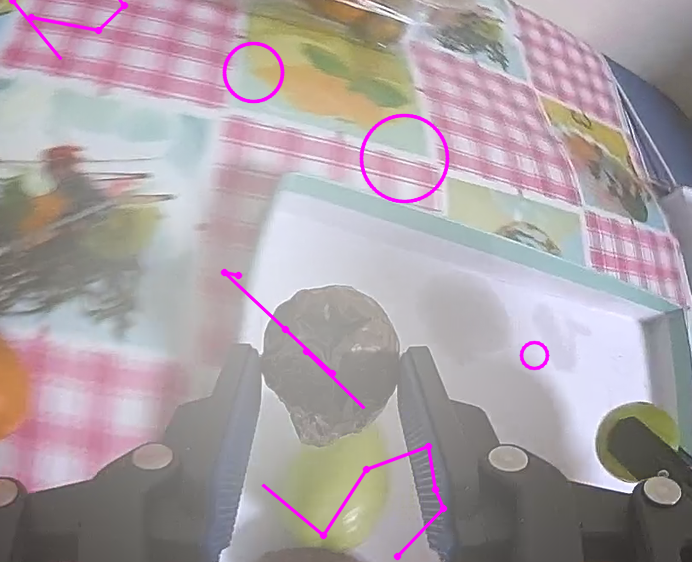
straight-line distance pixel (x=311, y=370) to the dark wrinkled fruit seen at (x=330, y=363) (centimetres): 0.4
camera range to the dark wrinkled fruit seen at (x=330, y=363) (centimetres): 10.7
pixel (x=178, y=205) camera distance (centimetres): 22.0
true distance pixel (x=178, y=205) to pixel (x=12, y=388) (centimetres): 11.0
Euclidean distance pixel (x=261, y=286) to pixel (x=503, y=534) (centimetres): 16.8
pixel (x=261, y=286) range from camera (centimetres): 22.0
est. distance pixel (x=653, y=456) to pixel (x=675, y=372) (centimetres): 16.3
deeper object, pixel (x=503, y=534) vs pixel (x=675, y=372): pixel (x=675, y=372)
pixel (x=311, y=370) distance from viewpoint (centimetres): 10.7
